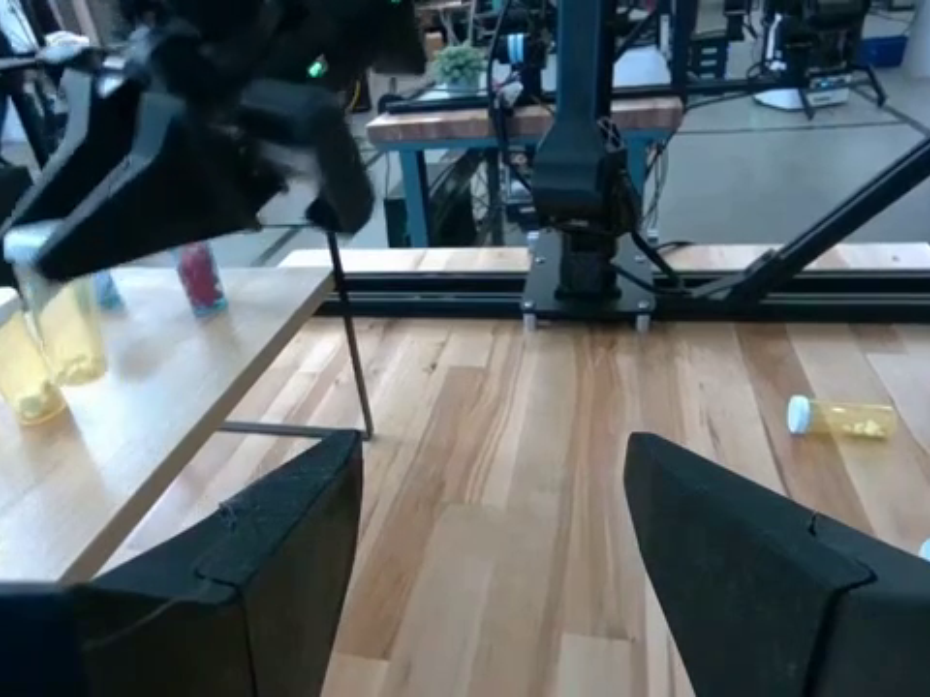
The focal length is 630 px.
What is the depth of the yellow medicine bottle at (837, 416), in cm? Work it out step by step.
Real span ≈ 7.2 cm
Edge pixels: (787, 414), (895, 420)
Span in the image = √((895 - 787)² + (420 - 414)²) = 108 px
Depth = focal length × real span / span in the image = 630 × 7.2 / 108 = 42.0 cm
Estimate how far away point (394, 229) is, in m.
1.99
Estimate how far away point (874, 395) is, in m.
0.47
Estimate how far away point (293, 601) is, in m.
0.07
